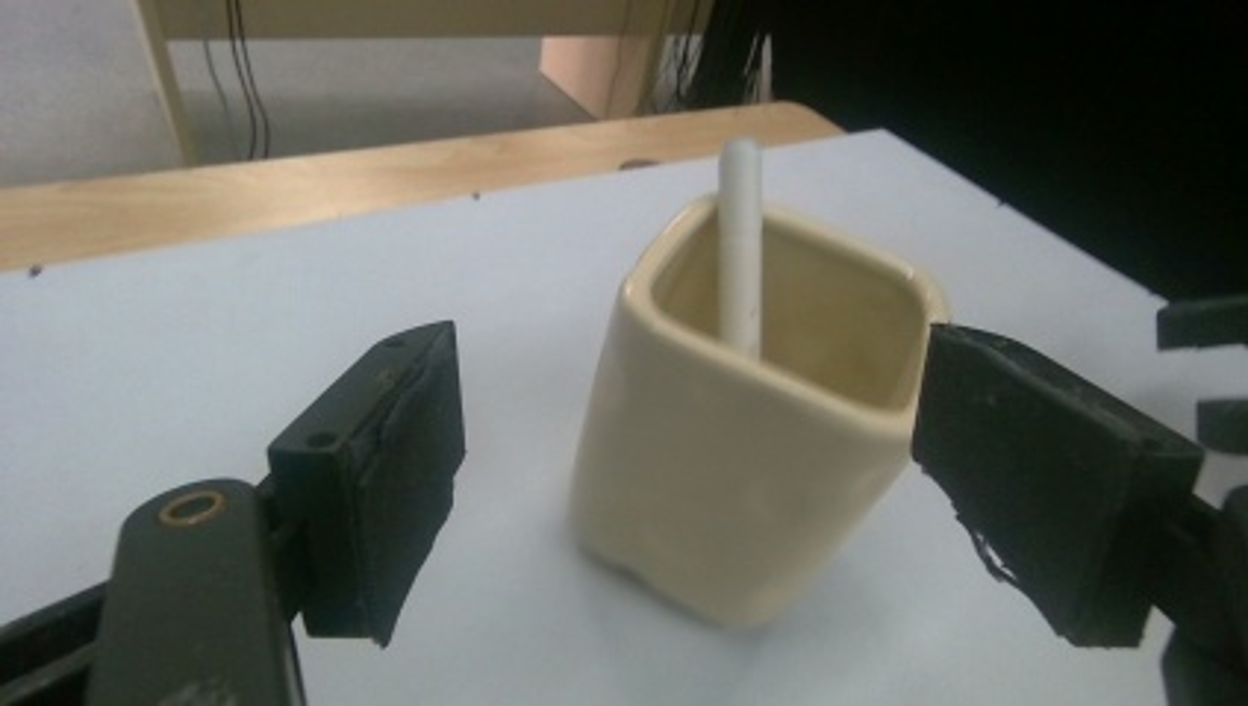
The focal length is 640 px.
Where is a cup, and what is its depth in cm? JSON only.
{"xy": [743, 451], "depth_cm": 15.6}
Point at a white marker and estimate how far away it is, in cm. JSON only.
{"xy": [740, 157], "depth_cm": 18.7}
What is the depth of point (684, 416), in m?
0.158
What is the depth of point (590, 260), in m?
0.348
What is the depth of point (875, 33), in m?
1.198
